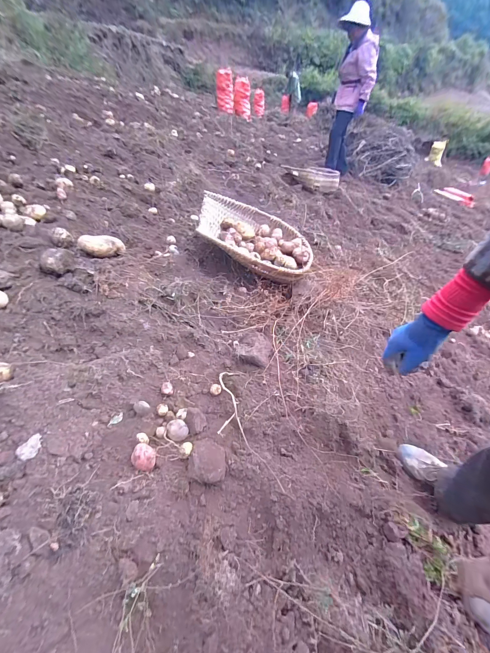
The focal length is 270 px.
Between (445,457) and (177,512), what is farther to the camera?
(445,457)

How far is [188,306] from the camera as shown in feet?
3.393

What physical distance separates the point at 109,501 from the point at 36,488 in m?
0.152

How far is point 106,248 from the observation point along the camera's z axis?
1.008 meters

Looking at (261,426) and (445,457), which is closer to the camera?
(261,426)

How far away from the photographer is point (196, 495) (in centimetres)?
63.7

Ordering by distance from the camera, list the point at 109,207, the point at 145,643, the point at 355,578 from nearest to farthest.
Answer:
1. the point at 145,643
2. the point at 355,578
3. the point at 109,207

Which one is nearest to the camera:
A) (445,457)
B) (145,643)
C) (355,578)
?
(145,643)

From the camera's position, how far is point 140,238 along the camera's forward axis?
1221mm

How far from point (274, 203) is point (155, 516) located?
2126 mm

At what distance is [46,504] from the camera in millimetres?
552

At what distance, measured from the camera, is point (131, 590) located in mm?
490

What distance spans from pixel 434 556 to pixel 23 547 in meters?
0.931

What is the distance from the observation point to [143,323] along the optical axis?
0.925m

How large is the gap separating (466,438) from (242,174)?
2.479m

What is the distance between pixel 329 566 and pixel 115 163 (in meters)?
2.281

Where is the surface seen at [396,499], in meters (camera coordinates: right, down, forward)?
(0.443, 0.508, 0.802)

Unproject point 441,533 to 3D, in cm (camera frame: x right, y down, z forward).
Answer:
(56.3, 59.5, 78.7)

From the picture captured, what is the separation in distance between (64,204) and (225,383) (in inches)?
40.44

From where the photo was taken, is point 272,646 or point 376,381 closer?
point 272,646

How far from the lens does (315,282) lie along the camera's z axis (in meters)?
1.339

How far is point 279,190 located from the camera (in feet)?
7.628

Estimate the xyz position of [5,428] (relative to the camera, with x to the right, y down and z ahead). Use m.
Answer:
(-0.544, 0.230, 0.599)
